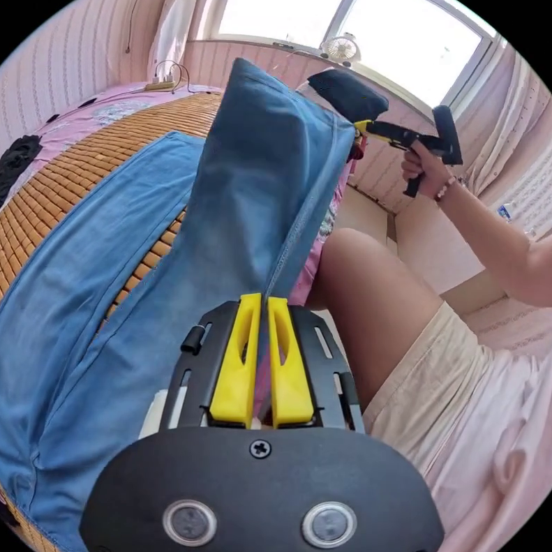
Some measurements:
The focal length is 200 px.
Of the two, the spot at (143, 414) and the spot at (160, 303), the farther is the spot at (160, 303).
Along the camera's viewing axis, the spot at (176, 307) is 21.9 cm out.
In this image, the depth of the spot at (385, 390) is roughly 19.5 cm.
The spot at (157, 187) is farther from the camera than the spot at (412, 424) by 17.4 cm.
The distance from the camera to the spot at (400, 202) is 145.7 cm.
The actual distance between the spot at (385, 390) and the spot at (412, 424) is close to 5.6 cm.
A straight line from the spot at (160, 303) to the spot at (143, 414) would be 13.4 cm long.
